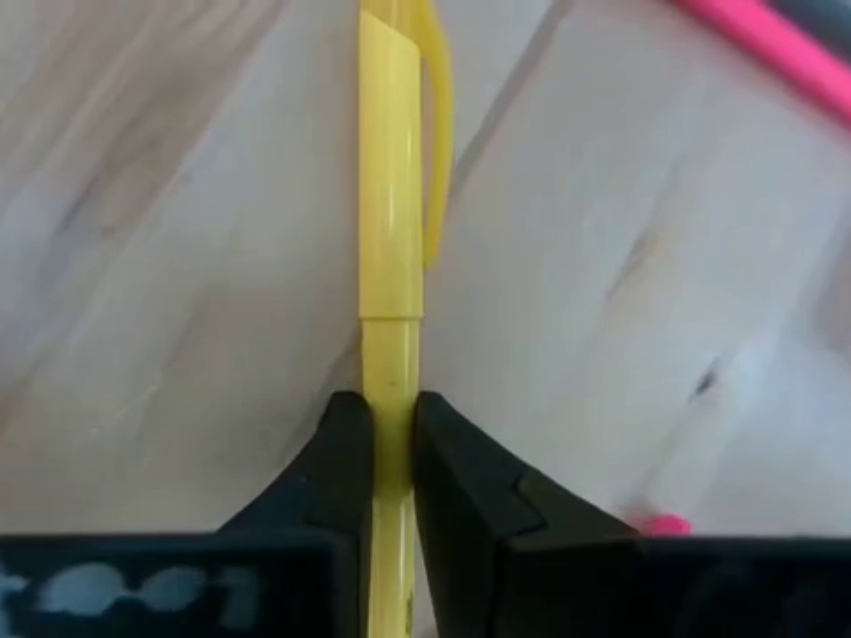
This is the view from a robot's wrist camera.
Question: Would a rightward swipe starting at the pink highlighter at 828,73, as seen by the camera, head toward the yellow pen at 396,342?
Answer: no

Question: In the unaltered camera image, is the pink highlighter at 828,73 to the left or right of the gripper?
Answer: right

